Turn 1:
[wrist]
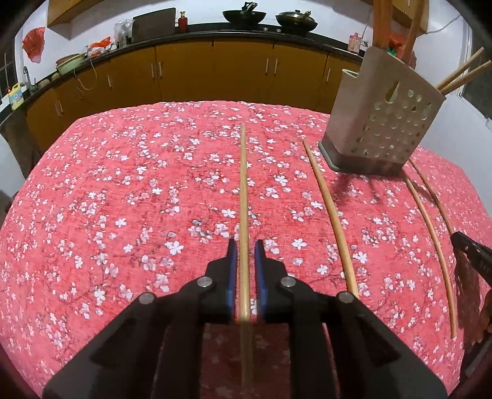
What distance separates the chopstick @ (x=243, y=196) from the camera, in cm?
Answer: 15.3
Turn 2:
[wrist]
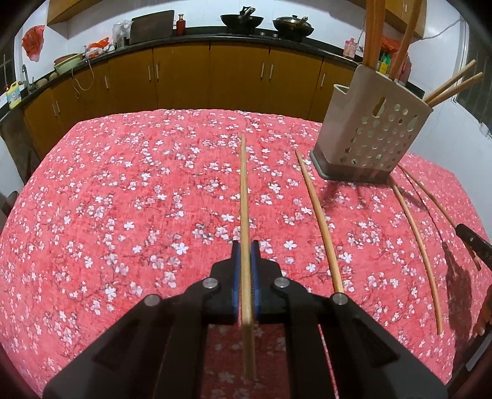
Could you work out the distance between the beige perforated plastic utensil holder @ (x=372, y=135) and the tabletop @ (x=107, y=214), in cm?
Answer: 29.0
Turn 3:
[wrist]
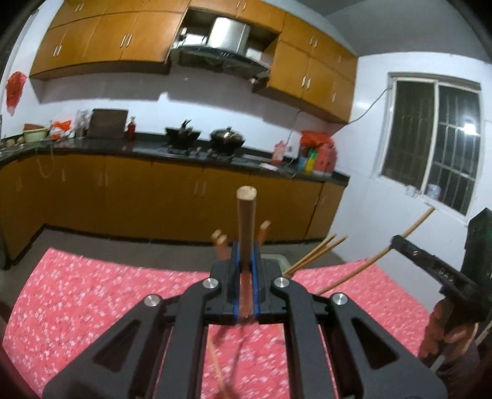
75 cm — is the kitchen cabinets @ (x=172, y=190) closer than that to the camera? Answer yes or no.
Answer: no
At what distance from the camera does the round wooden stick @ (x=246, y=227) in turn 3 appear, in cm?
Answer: 8.5
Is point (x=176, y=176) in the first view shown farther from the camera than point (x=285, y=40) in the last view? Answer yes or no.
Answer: no
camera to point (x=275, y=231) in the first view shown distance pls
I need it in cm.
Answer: 14.1
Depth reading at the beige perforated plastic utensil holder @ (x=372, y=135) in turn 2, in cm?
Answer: 16.5
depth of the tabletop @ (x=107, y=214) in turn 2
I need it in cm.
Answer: 15.0
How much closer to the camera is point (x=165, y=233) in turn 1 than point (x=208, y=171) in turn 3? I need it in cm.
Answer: 122.1
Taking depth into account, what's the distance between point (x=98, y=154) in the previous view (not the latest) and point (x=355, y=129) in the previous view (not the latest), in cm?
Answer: 33.0
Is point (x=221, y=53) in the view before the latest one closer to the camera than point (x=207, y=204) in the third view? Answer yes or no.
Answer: yes
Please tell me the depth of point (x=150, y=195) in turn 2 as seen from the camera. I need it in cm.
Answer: 17.2
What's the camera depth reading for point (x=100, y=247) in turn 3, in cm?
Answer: 113.7
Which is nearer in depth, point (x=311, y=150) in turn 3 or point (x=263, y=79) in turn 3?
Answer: point (x=263, y=79) in turn 3
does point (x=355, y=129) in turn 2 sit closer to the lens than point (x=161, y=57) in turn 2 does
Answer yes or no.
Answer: yes
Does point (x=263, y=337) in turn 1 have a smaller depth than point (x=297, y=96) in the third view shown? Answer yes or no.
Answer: yes
